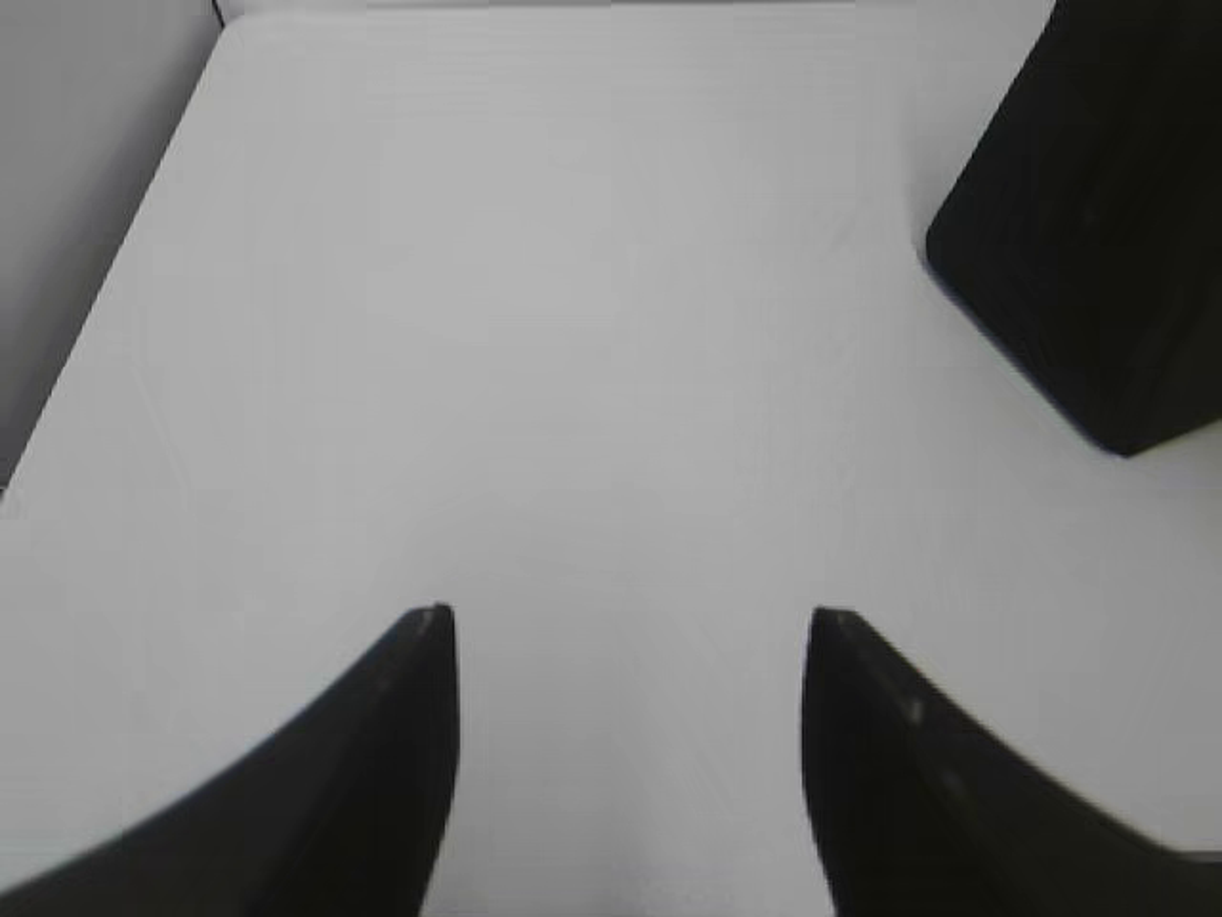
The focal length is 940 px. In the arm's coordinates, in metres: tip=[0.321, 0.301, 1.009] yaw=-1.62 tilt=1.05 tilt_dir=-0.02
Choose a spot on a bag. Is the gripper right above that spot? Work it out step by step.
Bag: at (1098, 209)
Spot straight below the gripper: below the picture
Gap right in the picture ≈ 0.193 m
Gap up in the picture ≈ 0.278 m
Picture right, in the arm's axes = (cos(yaw), sin(yaw)) = (cos(-1.62), sin(-1.62)) = (-0.049, -0.999)
Picture up, in the arm's axes = (-sin(yaw), cos(yaw)) = (0.999, -0.049)
Move = gap right * picture right + gap up * picture up = 0.193 * (-0.049, -0.999) + 0.278 * (0.999, -0.049) = (0.268, -0.206) m
New position = tip + move = (0.321, 0.301) + (0.268, -0.206) = (0.589, 0.095) m
Length of the move = sqrt(0.268^2 + (-0.206)^2) = 0.338 m
Lined up (within 0.02 m)? 0.338 >= 0.02, so no
